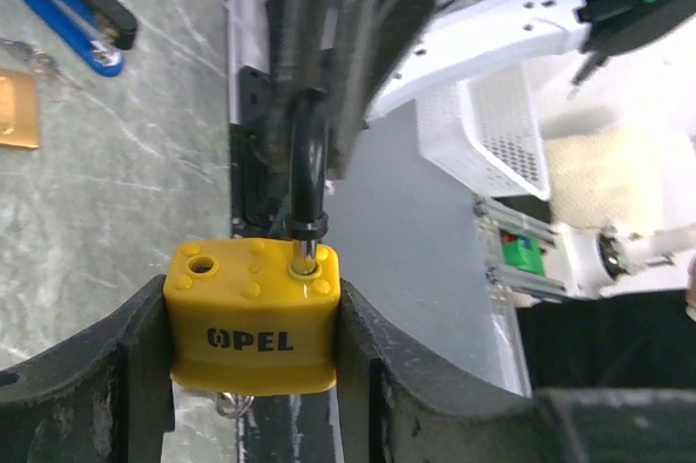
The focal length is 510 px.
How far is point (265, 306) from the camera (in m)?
0.122
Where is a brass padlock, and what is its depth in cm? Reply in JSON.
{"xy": [1, 100], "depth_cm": 39.7}
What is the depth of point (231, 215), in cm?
53.2
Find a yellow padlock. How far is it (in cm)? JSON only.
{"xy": [254, 311], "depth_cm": 12.2}
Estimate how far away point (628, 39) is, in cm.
39.6
